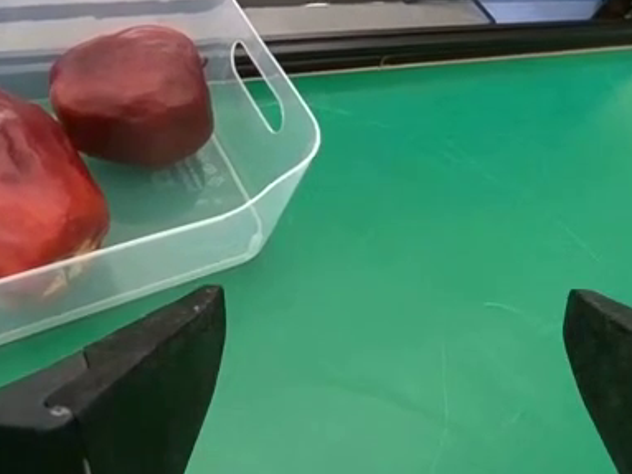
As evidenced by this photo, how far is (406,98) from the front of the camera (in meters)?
0.412

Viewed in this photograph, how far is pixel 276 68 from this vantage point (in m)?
0.262

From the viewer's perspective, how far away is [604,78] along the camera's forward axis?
0.506 meters

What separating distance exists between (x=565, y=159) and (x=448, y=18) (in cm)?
222.6

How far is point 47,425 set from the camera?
0.199 feet

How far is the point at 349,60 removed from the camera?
412mm

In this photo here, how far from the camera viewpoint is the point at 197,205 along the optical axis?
0.309 m

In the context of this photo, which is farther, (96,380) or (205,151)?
(205,151)

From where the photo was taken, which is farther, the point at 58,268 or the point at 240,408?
the point at 240,408

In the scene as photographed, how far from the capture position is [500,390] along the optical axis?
29.2 centimetres

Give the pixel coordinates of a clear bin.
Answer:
(278, 167)

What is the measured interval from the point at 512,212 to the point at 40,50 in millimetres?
313

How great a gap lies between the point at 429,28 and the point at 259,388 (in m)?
0.332

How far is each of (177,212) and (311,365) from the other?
0.374ft

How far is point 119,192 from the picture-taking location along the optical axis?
11.85 inches

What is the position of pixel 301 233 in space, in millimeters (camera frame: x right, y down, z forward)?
(-9, -2, 318)

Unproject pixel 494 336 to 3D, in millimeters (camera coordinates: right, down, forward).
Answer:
(104, 58, 310)

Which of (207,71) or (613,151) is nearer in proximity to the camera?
(207,71)
